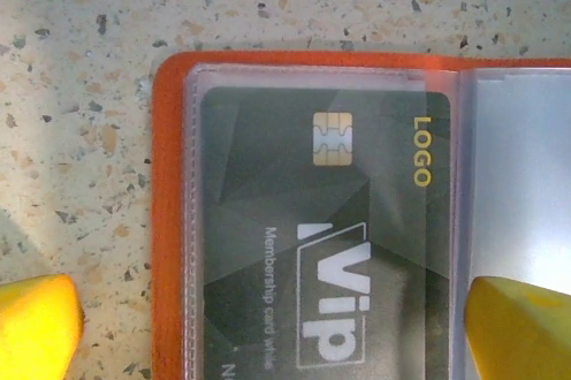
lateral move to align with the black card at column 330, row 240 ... 13 mm right
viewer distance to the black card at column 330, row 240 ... 97 mm
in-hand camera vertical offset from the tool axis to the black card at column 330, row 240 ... 9 mm up
